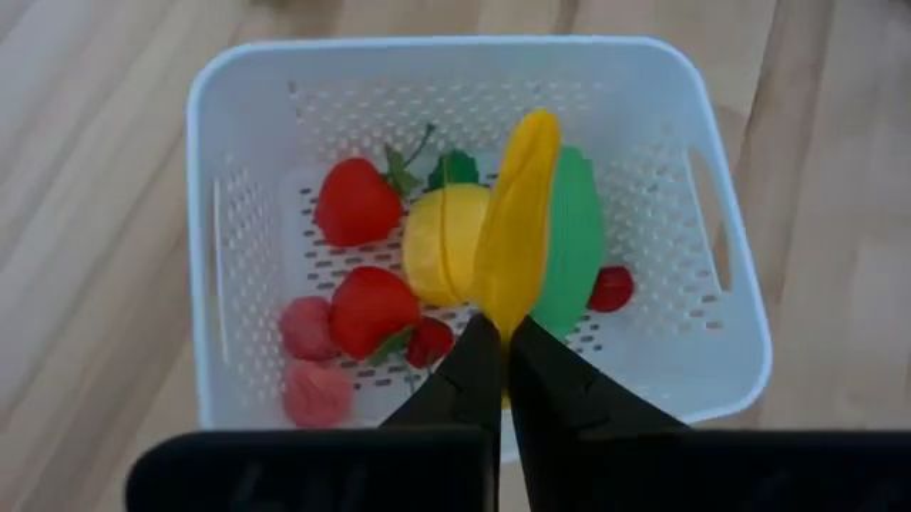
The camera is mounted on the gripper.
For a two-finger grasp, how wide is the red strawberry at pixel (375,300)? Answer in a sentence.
I'd put it at 4.1 centimetres.
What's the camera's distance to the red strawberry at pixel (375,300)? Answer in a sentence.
The depth is 20.9 centimetres.
